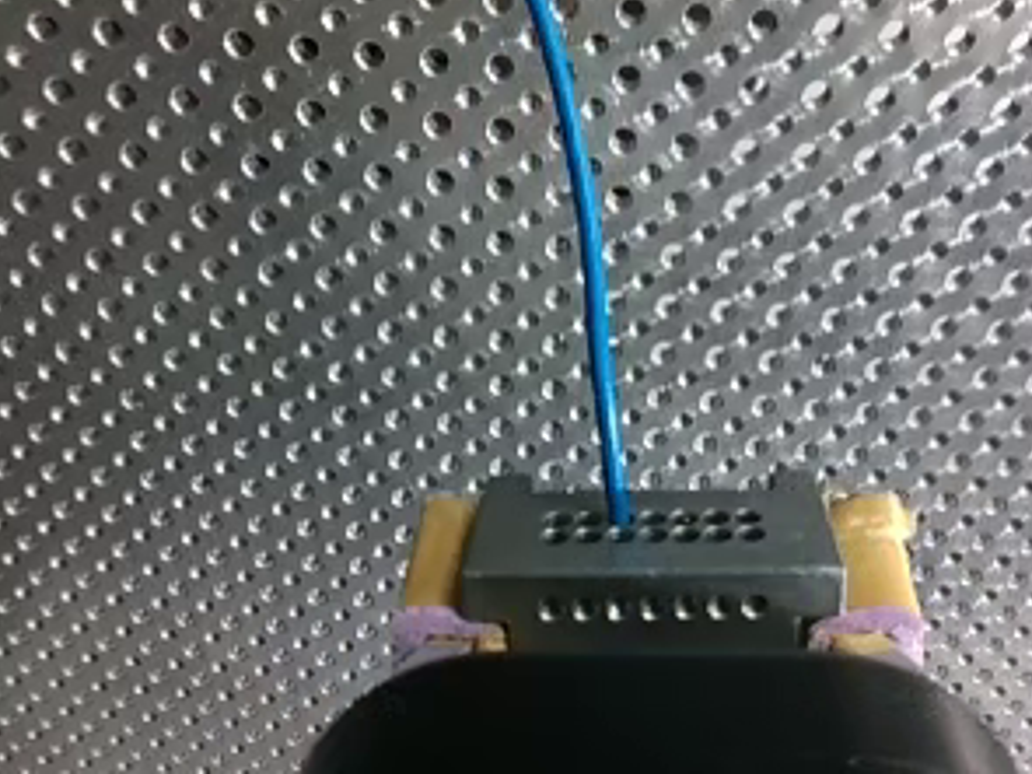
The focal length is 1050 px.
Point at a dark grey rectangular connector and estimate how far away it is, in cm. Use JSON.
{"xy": [708, 579], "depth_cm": 11.1}
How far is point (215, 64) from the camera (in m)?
0.332
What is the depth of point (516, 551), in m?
0.115
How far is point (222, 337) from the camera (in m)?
0.387
